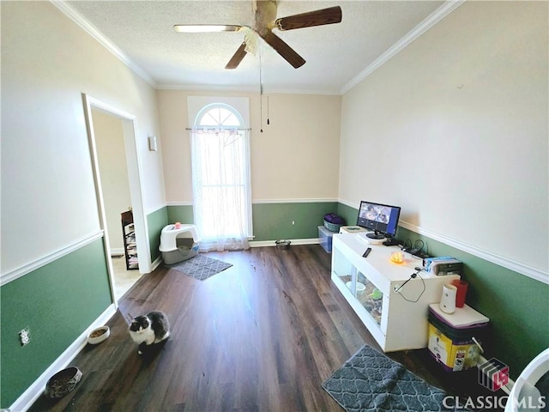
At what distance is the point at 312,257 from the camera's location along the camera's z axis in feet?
11.9

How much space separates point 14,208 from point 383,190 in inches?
130

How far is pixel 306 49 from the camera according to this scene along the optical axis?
2418 mm

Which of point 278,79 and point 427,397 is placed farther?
point 278,79

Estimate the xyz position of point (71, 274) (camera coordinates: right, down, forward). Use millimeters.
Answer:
(-1655, 556, 1767)

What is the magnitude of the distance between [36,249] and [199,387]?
4.77 ft

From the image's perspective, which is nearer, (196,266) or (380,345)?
(380,345)

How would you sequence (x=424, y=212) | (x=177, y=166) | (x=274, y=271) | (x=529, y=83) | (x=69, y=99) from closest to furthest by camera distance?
(x=529, y=83)
(x=69, y=99)
(x=424, y=212)
(x=274, y=271)
(x=177, y=166)

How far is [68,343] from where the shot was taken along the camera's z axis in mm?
1711

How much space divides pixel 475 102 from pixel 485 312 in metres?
1.58

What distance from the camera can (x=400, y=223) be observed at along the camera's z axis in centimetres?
252

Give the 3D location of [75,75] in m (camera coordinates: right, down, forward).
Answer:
(-1.66, -1.08, 1.80)

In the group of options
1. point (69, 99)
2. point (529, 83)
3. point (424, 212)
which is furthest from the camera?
point (424, 212)

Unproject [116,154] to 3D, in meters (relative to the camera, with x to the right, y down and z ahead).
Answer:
(-2.57, -0.84, 3.51)

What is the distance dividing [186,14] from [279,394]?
9.95ft

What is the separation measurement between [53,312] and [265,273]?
2131 mm

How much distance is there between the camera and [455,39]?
5.72 feet

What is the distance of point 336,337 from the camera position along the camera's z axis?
1.94 metres

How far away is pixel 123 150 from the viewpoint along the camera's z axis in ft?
11.6

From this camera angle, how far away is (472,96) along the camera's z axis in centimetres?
165

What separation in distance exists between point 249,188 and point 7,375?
3117mm

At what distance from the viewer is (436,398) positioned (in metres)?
1.41

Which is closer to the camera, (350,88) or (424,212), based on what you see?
(424,212)
